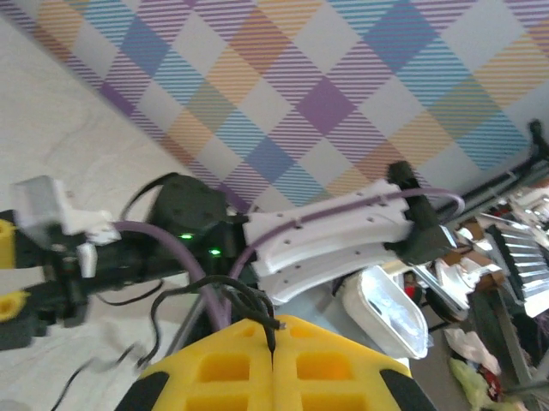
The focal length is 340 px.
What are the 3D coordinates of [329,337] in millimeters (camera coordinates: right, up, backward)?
(14, -30, -76)

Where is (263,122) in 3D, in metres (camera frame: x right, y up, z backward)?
(-0.012, 0.178, -0.715)

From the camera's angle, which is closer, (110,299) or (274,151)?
(110,299)

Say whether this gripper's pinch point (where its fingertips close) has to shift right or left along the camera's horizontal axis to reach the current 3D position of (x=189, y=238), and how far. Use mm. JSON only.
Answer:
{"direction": "left", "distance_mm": 70}

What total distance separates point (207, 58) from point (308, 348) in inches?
27.33

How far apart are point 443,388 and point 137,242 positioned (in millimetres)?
2861

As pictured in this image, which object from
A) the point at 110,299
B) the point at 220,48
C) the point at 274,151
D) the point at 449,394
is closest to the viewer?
the point at 110,299

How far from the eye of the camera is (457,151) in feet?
2.125

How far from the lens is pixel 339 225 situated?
0.366 meters

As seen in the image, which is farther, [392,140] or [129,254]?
[392,140]

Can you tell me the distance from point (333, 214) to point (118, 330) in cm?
35.1

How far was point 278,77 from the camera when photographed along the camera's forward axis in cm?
65.5

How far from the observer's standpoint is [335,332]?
2.547 ft

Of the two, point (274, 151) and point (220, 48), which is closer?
point (220, 48)

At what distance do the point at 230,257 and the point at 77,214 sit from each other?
15.8 centimetres

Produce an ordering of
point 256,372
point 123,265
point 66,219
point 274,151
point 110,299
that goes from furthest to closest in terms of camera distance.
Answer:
point 274,151 > point 110,299 > point 123,265 > point 66,219 > point 256,372

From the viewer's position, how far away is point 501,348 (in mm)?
3279

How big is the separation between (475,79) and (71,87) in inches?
29.60

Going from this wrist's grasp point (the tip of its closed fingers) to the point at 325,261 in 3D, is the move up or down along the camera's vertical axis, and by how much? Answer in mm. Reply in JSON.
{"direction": "down", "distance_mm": 37}

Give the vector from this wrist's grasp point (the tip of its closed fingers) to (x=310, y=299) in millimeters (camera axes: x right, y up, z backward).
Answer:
(96, -182, -695)

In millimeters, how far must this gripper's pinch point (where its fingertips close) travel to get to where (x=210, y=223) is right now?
207

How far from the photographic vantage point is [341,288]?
86.6 centimetres

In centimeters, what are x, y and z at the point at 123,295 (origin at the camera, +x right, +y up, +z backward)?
(-22.3, -13.6, -51.2)

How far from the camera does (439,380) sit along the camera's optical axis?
8.095ft

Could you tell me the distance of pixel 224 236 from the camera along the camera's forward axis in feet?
1.114

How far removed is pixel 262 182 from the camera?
802 mm

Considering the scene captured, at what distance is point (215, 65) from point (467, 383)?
3012 millimetres
